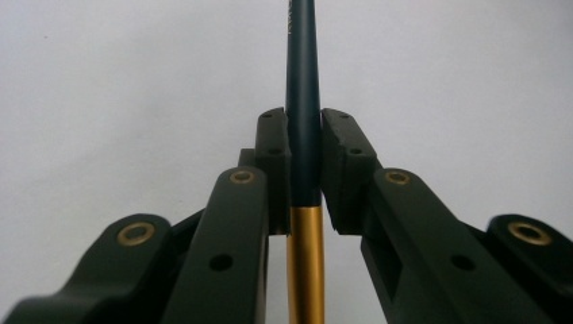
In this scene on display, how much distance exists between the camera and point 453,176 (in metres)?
0.213

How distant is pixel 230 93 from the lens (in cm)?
19.8

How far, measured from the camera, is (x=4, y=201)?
16.2cm

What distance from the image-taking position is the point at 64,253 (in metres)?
0.161

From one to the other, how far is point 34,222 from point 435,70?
0.286m

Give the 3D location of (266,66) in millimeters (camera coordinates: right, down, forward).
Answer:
(-14, -67, 206)

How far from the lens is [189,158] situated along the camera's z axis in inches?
7.23

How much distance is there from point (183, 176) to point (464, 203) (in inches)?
7.66

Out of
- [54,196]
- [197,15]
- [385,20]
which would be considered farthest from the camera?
[385,20]

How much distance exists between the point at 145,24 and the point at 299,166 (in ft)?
0.554

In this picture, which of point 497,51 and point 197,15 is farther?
point 497,51

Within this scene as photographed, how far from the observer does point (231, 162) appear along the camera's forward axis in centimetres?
18.8

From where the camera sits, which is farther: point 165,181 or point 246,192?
point 165,181

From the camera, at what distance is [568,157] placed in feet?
0.769

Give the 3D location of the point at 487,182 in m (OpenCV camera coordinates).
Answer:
(0.149, 0.015, 0.216)

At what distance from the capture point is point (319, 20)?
22.2 centimetres

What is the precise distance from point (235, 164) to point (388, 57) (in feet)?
0.468
